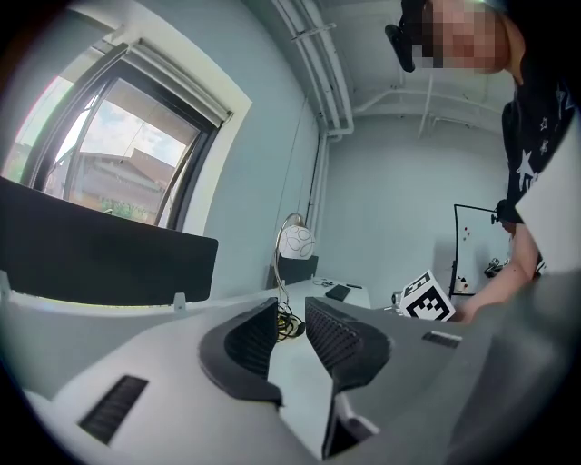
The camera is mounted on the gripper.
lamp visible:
True
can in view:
False
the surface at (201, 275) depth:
0.41 meters
